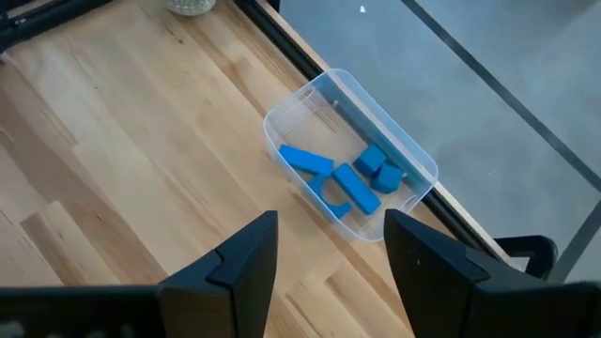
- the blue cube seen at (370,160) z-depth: 42.2 cm
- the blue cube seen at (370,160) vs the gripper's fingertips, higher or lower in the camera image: Higher
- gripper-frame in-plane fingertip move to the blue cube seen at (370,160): Right by 7.8 cm, down by 8.0 cm
